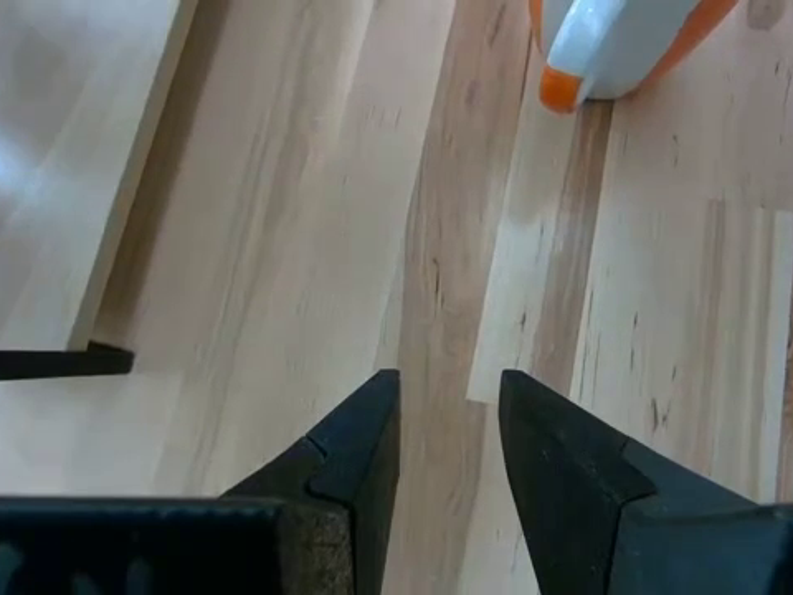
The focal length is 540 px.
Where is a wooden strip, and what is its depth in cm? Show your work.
Location: (681, 352)
Opposite edges: (583, 337), (784, 354)
Apparent span = sqrt((784 - 583)^2 + (354 - 337)^2) = 202 px
Physical span ≈ 8.5 cm
Depth = focal length * physical span / apparent span = 540 * 8.5 / 202 = 22.7 cm
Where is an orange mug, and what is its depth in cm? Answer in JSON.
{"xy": [612, 42], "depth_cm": 18.2}
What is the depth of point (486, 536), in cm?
22.5
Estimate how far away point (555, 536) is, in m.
0.078
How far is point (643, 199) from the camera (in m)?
0.249
